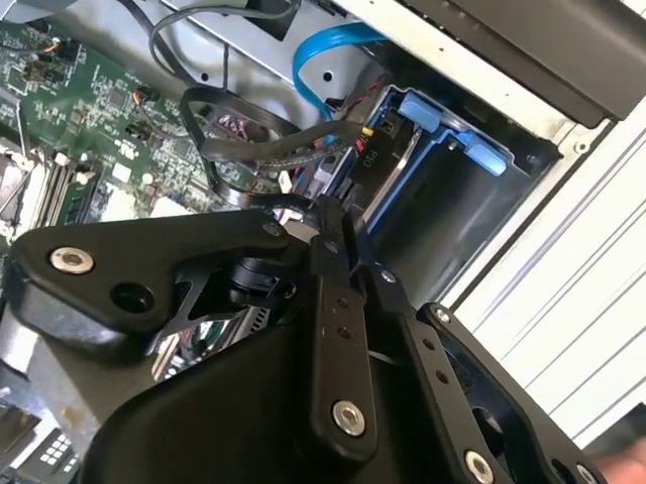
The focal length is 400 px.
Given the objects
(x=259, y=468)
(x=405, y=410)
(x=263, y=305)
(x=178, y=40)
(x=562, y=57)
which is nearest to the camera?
(x=259, y=468)

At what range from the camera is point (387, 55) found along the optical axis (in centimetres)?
15.8

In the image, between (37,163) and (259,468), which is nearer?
(259,468)

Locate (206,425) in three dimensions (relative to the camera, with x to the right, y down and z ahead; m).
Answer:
(-0.018, 0.028, 0.061)

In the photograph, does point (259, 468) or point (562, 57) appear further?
point (562, 57)

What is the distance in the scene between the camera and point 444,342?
11.1 centimetres

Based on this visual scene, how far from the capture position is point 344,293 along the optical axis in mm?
99

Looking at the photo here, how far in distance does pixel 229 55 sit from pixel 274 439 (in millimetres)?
289

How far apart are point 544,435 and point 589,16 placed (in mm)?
130

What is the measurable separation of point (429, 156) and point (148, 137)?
21.6 centimetres

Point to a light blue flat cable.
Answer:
(321, 42)

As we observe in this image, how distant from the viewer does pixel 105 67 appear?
0.973 feet

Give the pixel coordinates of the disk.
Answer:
(396, 182)

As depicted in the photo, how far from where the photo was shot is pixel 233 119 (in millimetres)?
294

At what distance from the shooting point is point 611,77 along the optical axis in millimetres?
132

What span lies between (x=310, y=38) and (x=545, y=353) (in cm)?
34.6

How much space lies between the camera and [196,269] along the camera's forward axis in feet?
0.302

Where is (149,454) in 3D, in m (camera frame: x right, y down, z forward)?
(-0.023, 0.029, 0.054)

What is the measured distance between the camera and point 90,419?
6.0cm
